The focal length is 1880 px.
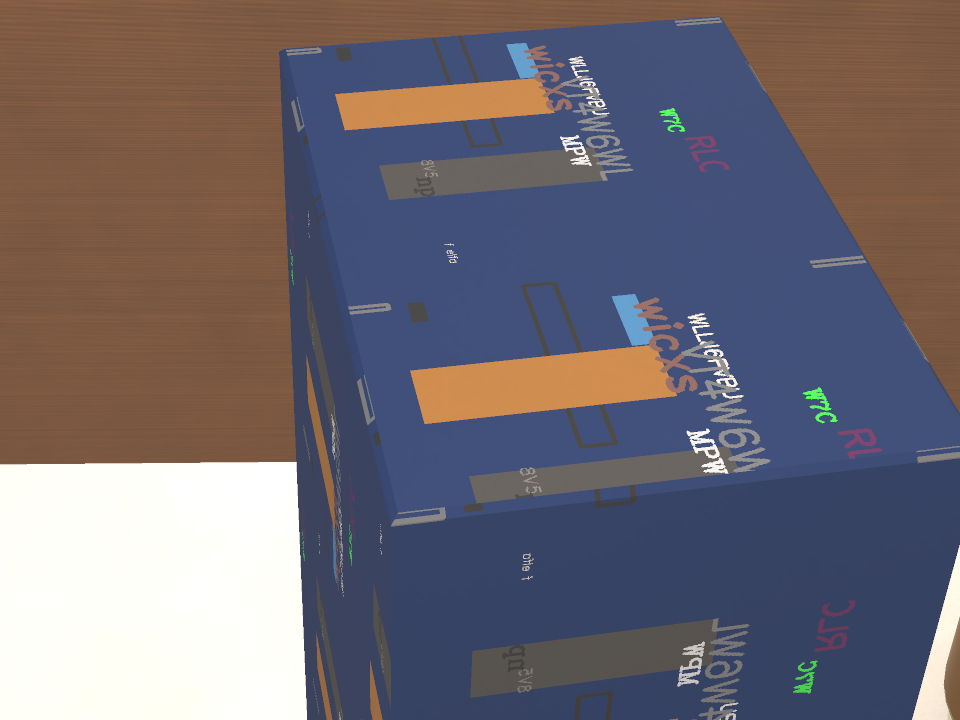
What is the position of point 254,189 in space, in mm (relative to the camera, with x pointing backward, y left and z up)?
(-788, 94, 71)

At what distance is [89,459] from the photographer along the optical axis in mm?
880

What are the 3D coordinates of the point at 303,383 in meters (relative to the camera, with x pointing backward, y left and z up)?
(-0.264, 0.025, -0.003)

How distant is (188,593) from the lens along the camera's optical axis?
412 millimetres

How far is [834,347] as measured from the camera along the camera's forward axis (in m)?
0.20

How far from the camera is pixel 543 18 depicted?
0.74 metres

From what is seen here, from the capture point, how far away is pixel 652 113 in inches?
9.29

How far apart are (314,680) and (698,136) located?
0.392 feet

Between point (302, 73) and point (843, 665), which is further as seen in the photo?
point (302, 73)

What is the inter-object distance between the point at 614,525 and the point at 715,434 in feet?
0.05

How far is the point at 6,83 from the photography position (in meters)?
0.75

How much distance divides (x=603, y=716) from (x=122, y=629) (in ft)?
0.72

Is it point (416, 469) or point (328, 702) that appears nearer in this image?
point (416, 469)

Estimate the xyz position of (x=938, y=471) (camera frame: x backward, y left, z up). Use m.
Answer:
(-0.190, -0.046, -0.011)

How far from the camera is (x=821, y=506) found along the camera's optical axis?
0.623 feet

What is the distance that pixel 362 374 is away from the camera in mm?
195

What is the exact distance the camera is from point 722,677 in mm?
204

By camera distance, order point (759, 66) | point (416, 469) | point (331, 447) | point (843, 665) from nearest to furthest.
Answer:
point (416, 469)
point (843, 665)
point (331, 447)
point (759, 66)

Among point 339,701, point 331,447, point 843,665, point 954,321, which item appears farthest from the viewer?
point 954,321

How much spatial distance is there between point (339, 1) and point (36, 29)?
0.12m

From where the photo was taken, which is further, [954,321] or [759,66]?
[954,321]

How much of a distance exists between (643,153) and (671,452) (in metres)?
0.05

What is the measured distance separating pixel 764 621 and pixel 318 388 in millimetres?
70
